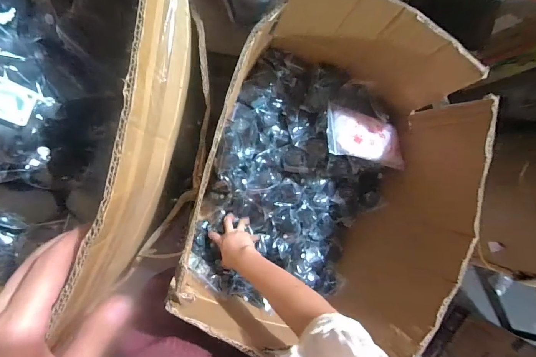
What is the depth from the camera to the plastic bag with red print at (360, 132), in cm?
67.3
